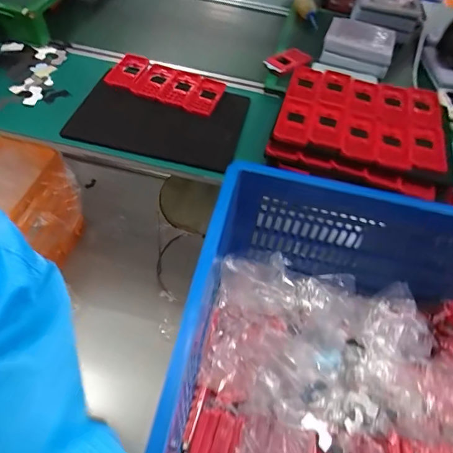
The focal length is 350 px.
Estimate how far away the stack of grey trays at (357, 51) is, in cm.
92.2
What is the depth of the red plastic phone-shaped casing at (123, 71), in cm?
83.8
